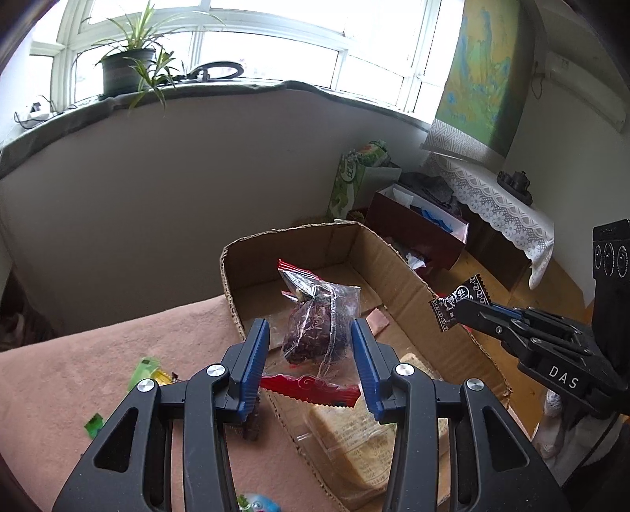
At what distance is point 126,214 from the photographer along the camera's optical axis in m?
0.470

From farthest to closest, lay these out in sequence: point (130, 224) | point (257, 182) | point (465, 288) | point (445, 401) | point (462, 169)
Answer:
point (462, 169), point (257, 182), point (130, 224), point (465, 288), point (445, 401)

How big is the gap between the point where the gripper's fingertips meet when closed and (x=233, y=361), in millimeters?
55

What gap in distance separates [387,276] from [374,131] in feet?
2.224

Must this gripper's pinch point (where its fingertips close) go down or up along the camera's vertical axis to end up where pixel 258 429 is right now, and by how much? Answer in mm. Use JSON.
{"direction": "down", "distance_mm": 94}

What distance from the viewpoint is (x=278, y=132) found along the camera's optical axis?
579 millimetres

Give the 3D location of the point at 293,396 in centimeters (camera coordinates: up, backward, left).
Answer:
(-6.4, -10.4, 0.8)

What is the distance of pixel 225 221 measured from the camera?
0.673 m

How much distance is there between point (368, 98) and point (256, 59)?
2.827 feet

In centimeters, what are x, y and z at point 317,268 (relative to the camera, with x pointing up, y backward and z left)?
(-0.7, -29.4, -0.8)

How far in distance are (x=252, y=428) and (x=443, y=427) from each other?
5.69 inches

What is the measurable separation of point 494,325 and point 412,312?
0.117 meters

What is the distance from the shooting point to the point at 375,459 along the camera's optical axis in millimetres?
118

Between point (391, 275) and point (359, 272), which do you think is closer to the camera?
point (391, 275)

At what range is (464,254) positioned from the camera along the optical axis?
0.909 metres

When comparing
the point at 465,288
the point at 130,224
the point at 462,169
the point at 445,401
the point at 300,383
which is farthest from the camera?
the point at 462,169

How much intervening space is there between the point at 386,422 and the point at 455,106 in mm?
1204

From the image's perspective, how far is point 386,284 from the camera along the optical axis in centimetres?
26.3

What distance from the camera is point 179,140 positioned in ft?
1.464

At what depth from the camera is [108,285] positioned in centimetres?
54.3

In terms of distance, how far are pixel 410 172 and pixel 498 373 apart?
938 millimetres

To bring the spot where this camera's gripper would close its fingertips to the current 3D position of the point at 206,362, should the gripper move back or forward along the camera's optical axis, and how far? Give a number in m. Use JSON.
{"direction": "forward", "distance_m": 0.057}

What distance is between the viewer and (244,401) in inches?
2.71

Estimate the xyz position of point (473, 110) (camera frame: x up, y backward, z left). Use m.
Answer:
(0.778, -0.852, -0.837)

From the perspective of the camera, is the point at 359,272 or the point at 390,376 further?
the point at 359,272

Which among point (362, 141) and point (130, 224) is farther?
point (362, 141)

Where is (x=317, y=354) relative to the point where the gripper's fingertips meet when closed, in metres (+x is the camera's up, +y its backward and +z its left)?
(-0.007, 0.025, -0.004)
